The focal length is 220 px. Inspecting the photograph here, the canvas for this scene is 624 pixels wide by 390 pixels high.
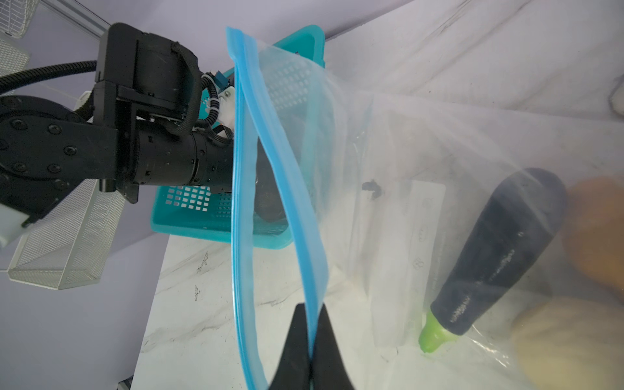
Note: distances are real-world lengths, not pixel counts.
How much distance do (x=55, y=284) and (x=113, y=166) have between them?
338 millimetres

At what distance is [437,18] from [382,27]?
0.256ft

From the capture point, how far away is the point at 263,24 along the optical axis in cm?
43.0

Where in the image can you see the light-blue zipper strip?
[305, 236]

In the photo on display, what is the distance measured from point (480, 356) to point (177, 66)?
0.353 metres

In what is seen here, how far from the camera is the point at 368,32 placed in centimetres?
35.6

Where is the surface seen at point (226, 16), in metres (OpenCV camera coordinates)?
(-0.159, -0.315, 0.428)

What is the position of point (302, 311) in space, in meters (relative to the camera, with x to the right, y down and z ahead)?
(-0.002, 0.045, 0.085)

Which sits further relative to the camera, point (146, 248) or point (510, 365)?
point (146, 248)

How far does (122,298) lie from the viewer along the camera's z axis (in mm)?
529

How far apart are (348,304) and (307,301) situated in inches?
8.49

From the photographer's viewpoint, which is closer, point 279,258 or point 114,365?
point 279,258

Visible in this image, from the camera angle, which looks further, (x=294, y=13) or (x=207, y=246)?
(x=207, y=246)

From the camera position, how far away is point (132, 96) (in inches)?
6.75

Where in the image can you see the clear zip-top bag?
(388, 152)

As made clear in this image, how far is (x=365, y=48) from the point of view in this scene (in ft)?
1.157

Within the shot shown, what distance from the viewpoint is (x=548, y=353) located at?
0.167 m

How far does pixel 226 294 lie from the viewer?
15.43 inches

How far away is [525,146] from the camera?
21.2cm
